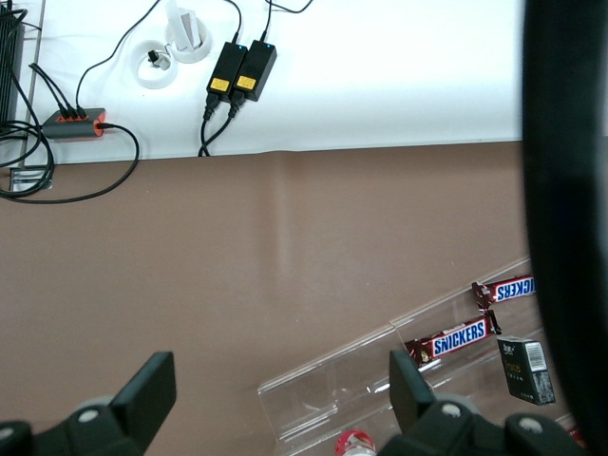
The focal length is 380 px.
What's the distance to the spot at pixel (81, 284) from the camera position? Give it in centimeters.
58.8

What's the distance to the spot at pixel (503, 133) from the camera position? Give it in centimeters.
65.2

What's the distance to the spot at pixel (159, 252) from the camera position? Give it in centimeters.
59.8

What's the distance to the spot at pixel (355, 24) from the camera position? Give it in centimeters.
69.1

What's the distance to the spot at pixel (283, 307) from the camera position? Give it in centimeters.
57.5

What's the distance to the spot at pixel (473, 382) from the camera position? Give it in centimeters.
53.4

